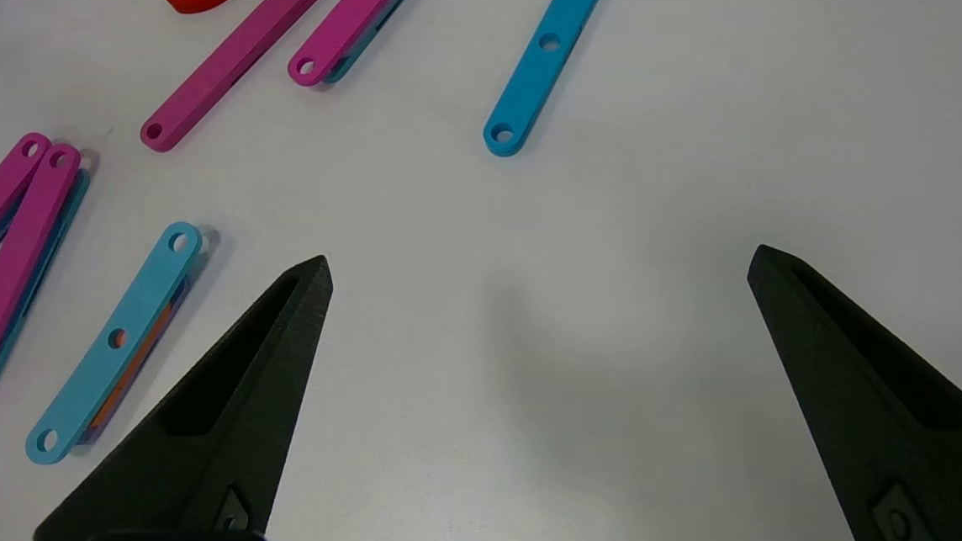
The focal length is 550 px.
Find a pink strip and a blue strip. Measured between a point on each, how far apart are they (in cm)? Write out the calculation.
Pink strip: at (178, 120), depth ≈ 27.3 cm
Blue strip: at (545, 57), depth ≈ 24.9 cm
Difference in the image plane ≈ 18.3 cm
Depth difference = 27.3 - 24.9 = 2.4 cm
Total distance = √(difference in the image plane² + depth difference²) = √(18.3² + 2.4²) = 18.5 cm
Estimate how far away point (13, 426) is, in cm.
25.1
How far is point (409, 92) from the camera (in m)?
0.264
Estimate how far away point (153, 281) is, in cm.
24.5
